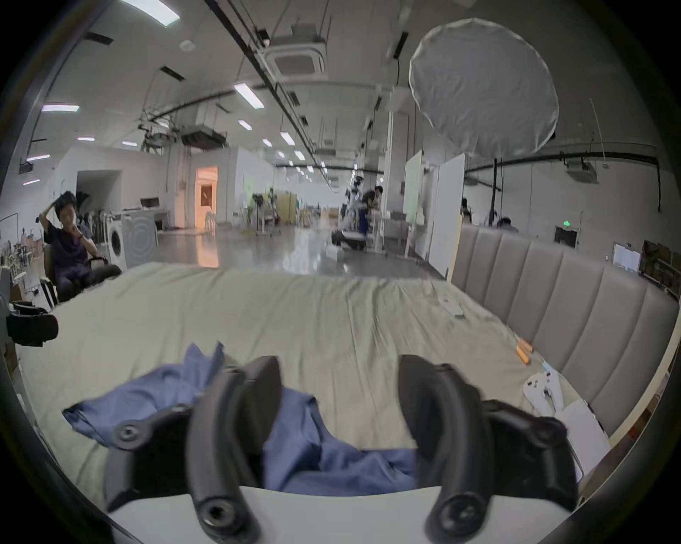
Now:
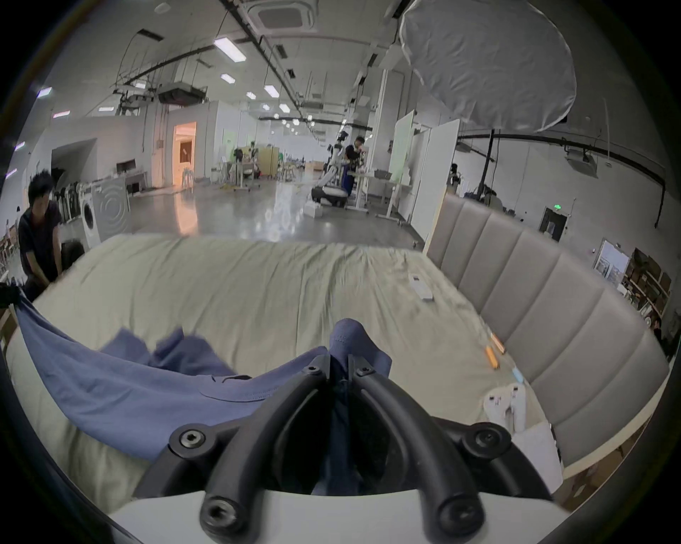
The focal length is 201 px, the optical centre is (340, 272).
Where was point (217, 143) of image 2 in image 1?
[238, 188]
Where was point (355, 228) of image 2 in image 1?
[375, 269]
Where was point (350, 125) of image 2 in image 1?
[362, 170]
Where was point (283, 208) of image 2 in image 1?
[301, 253]
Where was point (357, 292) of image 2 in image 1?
[398, 313]
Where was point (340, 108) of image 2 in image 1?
[351, 154]
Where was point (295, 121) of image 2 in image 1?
[309, 168]
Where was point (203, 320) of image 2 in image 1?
[262, 336]
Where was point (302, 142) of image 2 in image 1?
[316, 189]
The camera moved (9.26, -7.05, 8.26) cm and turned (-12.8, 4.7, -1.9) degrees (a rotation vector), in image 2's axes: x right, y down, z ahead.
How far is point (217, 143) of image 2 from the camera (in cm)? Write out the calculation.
In image 1: (238, 188)
Lens distortion: too large to triangulate
Estimated depth ≈ 495.7 cm
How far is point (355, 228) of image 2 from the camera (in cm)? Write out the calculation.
In image 1: (375, 269)
Lens distortion: small
Corrected for the turn = (375, 269) rotated by (12.8, -4.7, 1.9) degrees = (360, 224)
Disparity in x = 360 - 355 = 5 px, too small to triangulate
Estimated depth ≈ 288.4 cm
